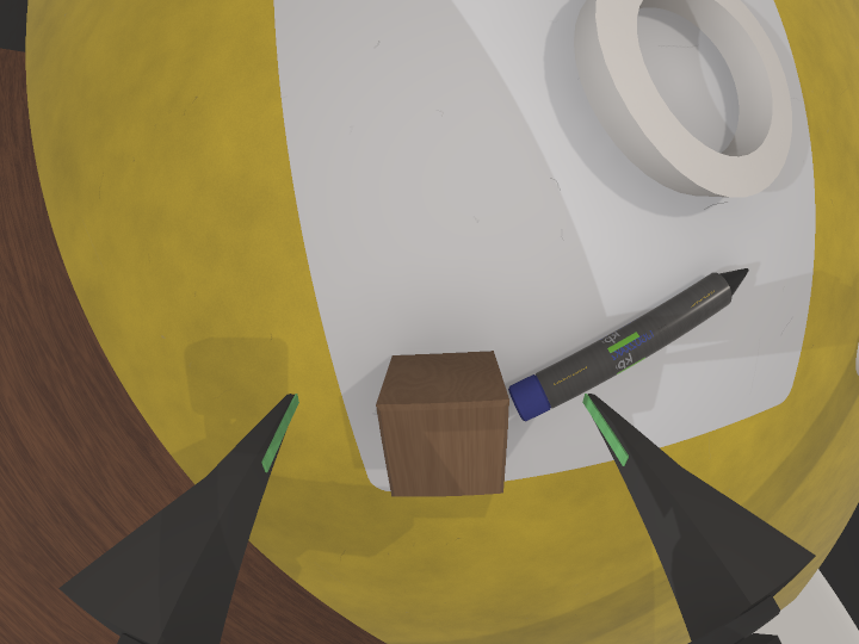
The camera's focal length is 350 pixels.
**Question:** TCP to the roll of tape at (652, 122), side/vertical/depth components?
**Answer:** The arm brings its fingertips to the roll of tape by translating the gripper 7.0 cm to the right, 10.3 cm up and 0.4 cm forward.

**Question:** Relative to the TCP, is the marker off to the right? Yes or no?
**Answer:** Yes

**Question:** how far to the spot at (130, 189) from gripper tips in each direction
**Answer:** Getting the fingertips onto the spot at (130, 189) requires moving 15.7 cm to the left, 8.9 cm up and 4.3 cm forward.

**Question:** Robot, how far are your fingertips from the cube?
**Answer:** The gap between the jaw tips and the cube is about 1.7 cm.

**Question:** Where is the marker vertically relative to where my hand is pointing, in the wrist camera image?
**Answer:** The up/down offset of the marker from the tool axis, in the end effector's frame, is 1.7 cm up.

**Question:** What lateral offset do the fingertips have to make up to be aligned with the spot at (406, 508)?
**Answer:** The arm's lateral step to align the jaws with the spot at (406, 508) is 1.8 cm to the left.

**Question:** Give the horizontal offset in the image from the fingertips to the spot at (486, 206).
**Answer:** The off-center distance of the spot at (486, 206) from the gripper centerline is 1.6 cm to the right.

